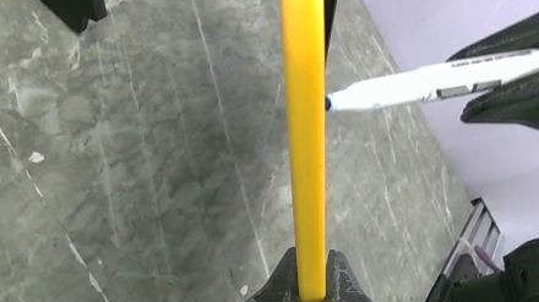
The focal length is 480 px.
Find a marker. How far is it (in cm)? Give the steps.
Position in the image: (483, 72)
Endpoints: (464, 58), (471, 93)
Span in the image = sqrt((471 - 464)^2 + (93 - 58)^2) = 36 px
Actual span: about 1.0 cm
Distance from the camera = focal length * actual span / span in the image = 480 * 1.0 / 36 = 13.3 cm
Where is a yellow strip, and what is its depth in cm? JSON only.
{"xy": [298, 11], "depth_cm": 6.4}
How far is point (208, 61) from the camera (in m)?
0.38
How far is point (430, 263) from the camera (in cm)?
55.8
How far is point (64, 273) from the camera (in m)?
0.23
